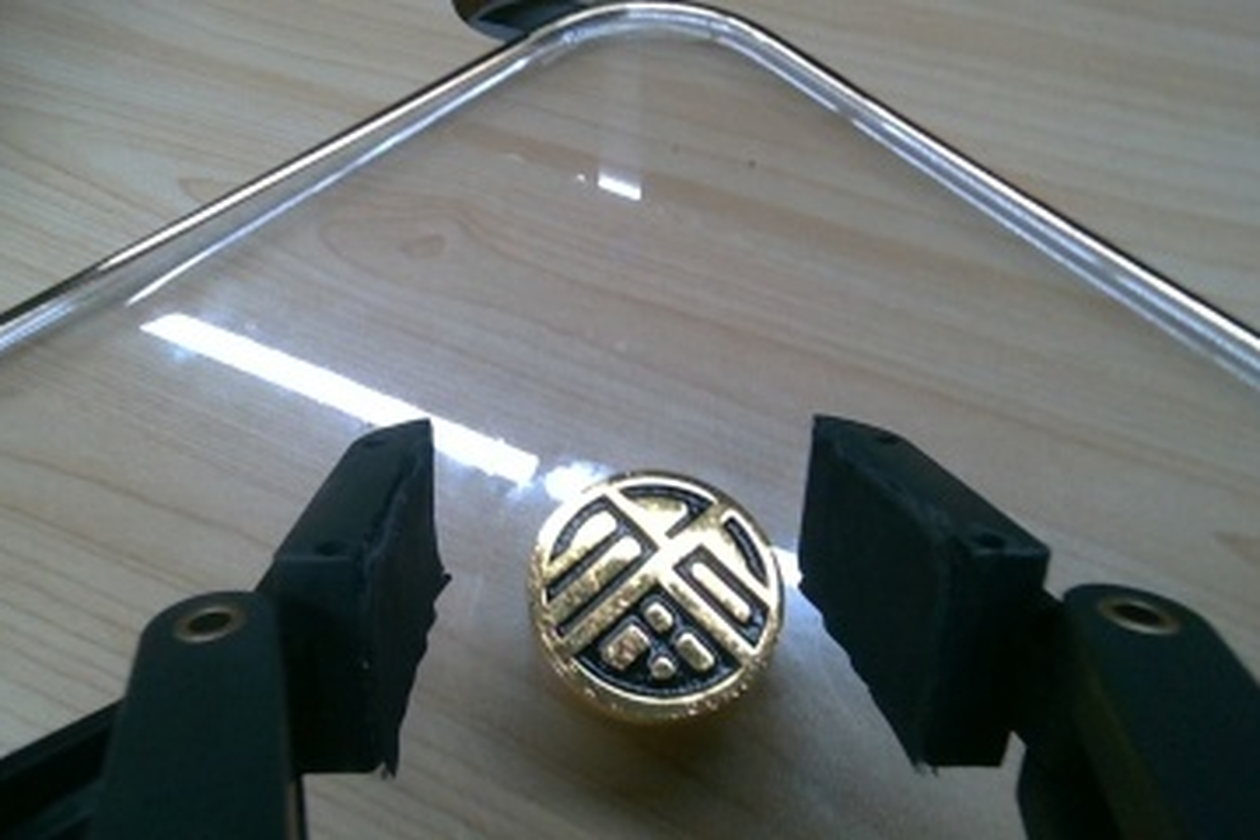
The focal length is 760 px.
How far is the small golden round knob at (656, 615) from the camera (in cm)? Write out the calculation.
Physical size ~ 3.2 cm
Edge pixels: (656, 474), (656, 719)
Size in the image = 719 - 474 = 245 px
Depth = focal length * physical size / size in the image = 760 * 3.2 / 245 = 9.9 cm
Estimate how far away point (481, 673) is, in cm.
12.0
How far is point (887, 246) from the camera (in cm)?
16.3
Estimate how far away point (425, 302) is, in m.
0.157
